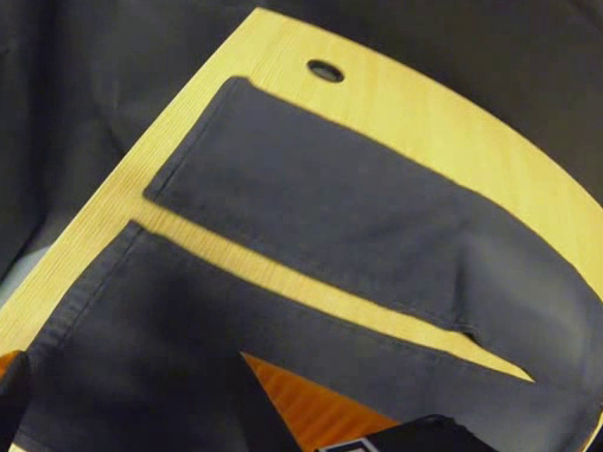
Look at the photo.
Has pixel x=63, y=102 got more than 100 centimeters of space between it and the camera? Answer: No
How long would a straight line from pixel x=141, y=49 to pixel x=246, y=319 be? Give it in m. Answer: Best guess: 0.648 meters.
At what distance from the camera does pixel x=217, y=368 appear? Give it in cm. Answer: Somewhere near 24.4 centimeters.
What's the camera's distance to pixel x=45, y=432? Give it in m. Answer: It's about 0.173 meters away.
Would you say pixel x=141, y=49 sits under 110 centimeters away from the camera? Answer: Yes
